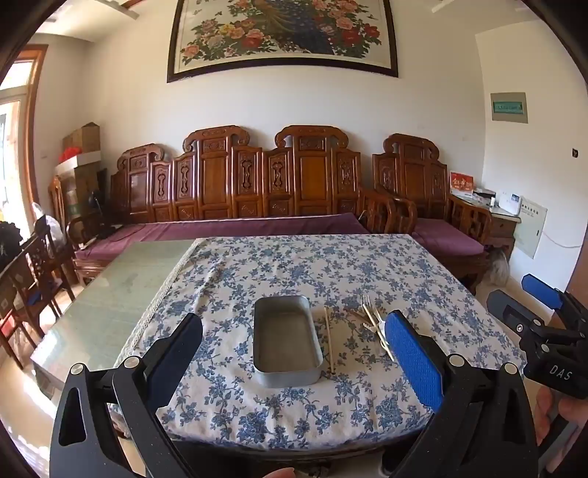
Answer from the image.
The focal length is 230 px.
Operator: is the camera less than 44 inches away from point (345,286)
Return a boolean.
Robot: true
Operator: Between point (348,164) and point (117,360), which is further from where the shot was taken?
Robot: point (348,164)
Operator: In three-dimensional space, how far apart are point (470,330) and point (345,286)?
Robot: ~15.3 inches
Operator: Check whether the distance from the camera to point (243,349) is below 40 inches. Return a boolean.
Robot: true
Operator: Under 30 inches from the camera, point (470,330)? Return a boolean.
Robot: true
Operator: How far is point (398,228) from me, looking through this camera?
Robot: ~47.3 inches
Operator: From the camera, how far is point (411,268)?
Robot: ~28.2 inches
Operator: How far off is point (348,164) from point (243,349)?
Robot: ~56.4 inches
